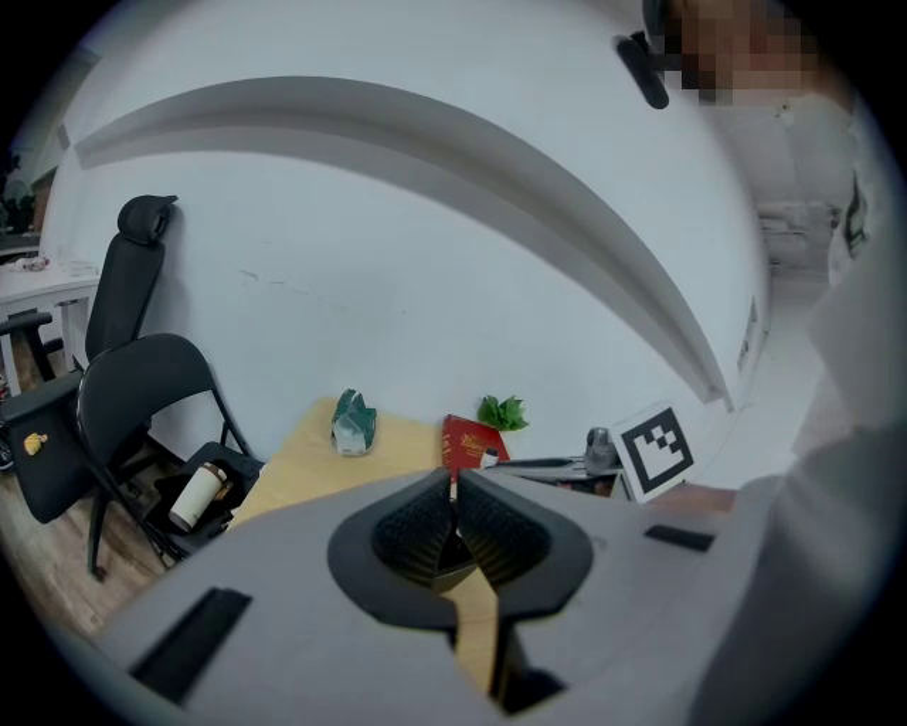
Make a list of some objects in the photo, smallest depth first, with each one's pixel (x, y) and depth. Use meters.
1. white bottle: [489, 458]; 0.218 m
2. green tissue pack: [353, 424]; 0.391 m
3. red book: [465, 441]; 0.556 m
4. green plant: [508, 414]; 0.671 m

